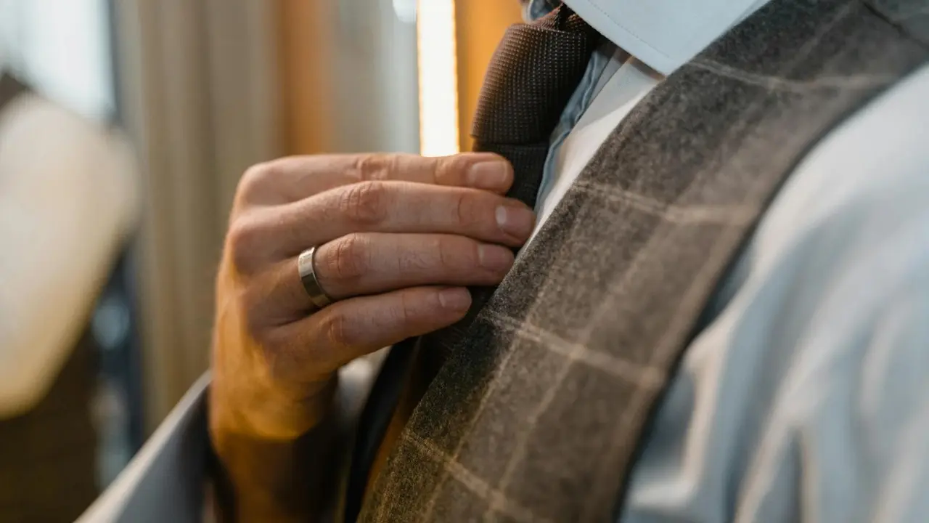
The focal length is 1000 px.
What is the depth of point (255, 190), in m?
0.377
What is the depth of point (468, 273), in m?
0.310
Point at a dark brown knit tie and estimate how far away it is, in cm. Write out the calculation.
Location: (523, 143)
Edges: (345, 519), (567, 9)
Apparent size = √((567 - 345)² + (519 - 9)²) = 556 px
Actual size ≈ 18.8 cm
Distance from the camera = focal length × actual size / apparent size = 1000 × 18.8 / 556 = 33.8 cm
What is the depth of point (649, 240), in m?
0.257
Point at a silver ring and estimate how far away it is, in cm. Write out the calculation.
Location: (311, 278)
Edges: (303, 251), (321, 307)
Apparent size = √((321 - 303)² + (307 - 251)²) = 59 px
Actual size ≈ 2.0 cm
Distance from the camera = focal length × actual size / apparent size = 1000 × 2.0 / 59 = 33.9 cm
